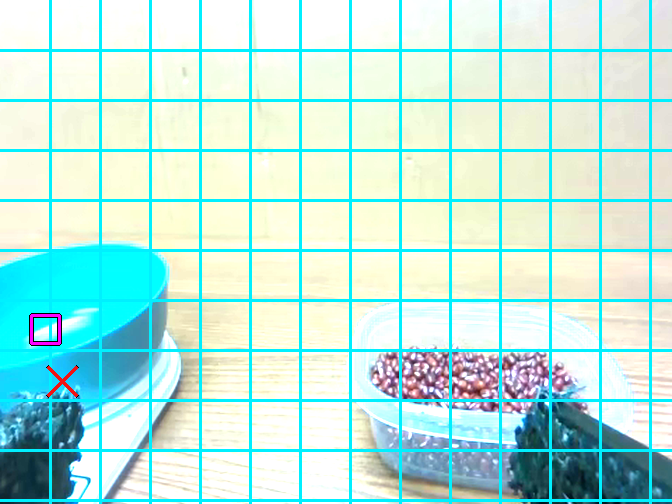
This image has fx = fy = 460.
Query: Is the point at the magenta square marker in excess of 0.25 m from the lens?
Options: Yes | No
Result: Yes
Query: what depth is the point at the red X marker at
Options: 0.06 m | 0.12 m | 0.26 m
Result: 0.26 m
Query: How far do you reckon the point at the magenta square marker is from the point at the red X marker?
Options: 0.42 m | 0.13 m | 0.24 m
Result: 0.13 m
